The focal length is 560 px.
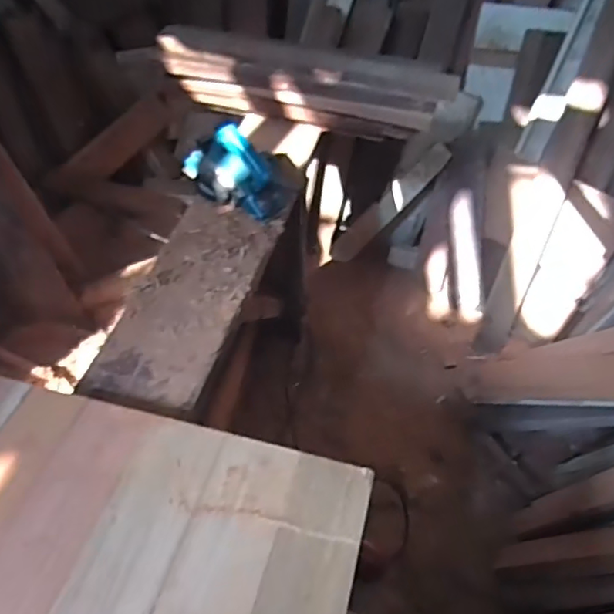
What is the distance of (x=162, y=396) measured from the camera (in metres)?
0.907

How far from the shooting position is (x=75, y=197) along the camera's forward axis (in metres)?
1.957

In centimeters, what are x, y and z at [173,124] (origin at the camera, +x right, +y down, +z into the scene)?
(-52.2, -71.2, 219.7)

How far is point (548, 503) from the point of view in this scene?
1425 millimetres

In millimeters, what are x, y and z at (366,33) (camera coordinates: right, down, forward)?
(206, -945, 1944)

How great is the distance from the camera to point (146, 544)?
70.0cm

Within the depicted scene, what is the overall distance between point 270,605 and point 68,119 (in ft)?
6.183

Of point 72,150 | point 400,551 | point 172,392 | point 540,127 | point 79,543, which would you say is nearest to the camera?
point 79,543

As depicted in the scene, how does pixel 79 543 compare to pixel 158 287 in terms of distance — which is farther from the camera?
pixel 158 287

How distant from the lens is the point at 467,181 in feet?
6.372

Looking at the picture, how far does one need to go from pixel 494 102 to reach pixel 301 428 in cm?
128.8

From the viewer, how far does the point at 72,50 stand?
6.544ft

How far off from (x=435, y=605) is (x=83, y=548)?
1.025 m

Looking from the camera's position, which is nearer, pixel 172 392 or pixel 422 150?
pixel 172 392

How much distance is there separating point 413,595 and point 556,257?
1.162 metres

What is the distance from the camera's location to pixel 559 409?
1.530 m

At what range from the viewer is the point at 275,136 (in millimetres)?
1425

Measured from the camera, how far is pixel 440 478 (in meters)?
1.588

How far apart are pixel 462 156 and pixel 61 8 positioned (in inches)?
57.84

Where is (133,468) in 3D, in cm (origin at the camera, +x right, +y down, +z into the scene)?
(-23.8, 22.1, 77.0)

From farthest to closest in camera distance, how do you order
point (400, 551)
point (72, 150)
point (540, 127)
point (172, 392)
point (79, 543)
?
point (72, 150)
point (540, 127)
point (400, 551)
point (172, 392)
point (79, 543)

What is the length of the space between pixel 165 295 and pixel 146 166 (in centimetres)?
133.2

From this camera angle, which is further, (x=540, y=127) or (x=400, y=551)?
(x=540, y=127)
